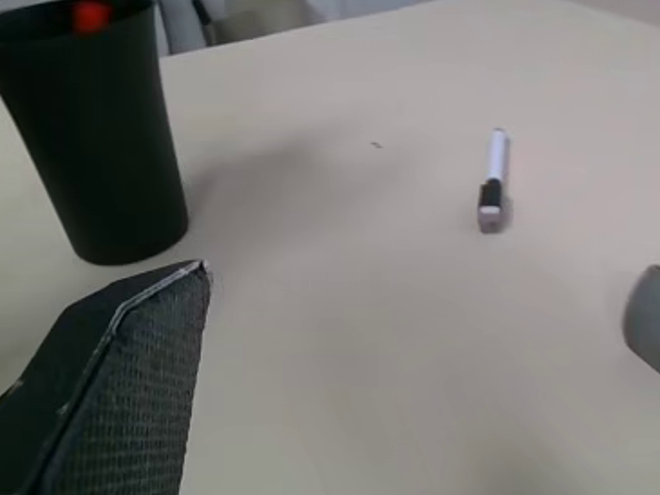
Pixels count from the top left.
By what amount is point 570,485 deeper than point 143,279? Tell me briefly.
Point 570,485 sits 126 millimetres further back.
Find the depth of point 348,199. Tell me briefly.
Roughly 386 millimetres.
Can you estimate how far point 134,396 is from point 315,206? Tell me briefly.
Approximately 312 millimetres.
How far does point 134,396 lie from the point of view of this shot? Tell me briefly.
Close to 74 millimetres.
